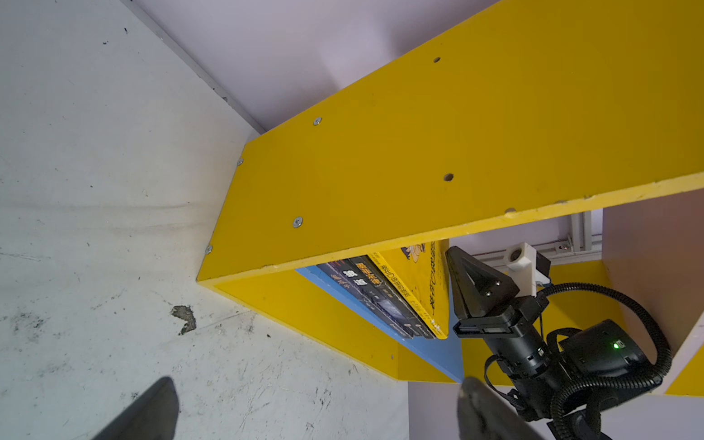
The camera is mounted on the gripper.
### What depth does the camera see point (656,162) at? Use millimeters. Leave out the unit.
152

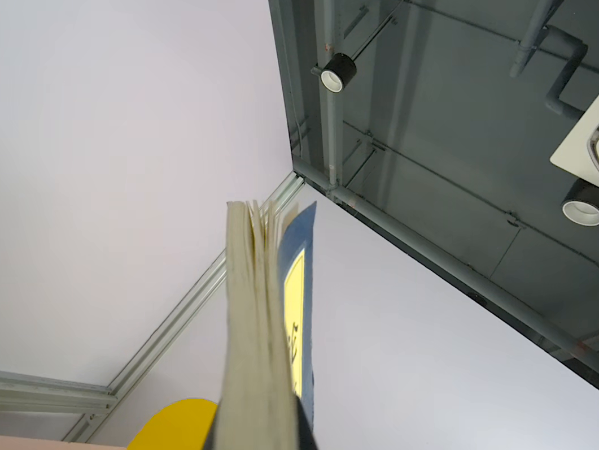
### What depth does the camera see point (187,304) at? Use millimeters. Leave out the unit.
745

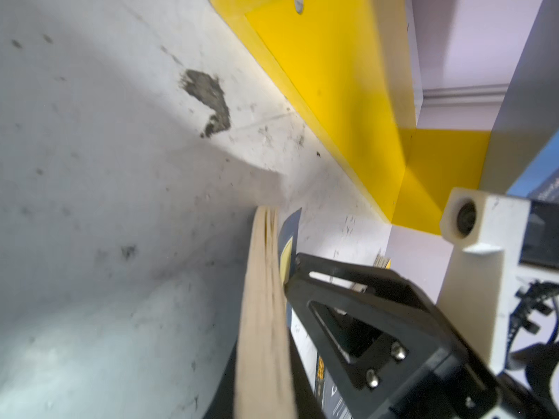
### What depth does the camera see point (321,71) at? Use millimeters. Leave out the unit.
165

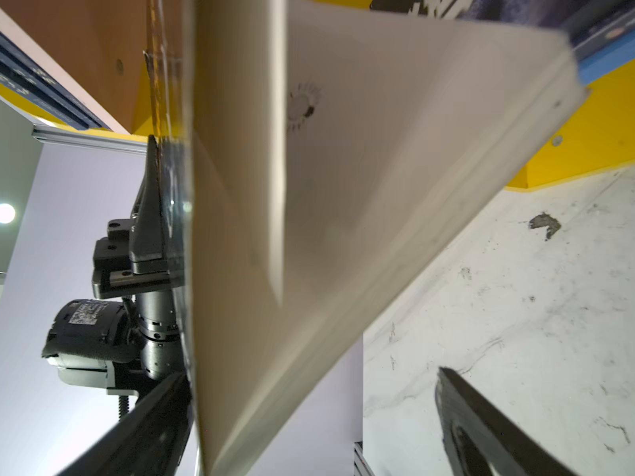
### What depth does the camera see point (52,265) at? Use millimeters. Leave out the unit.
668

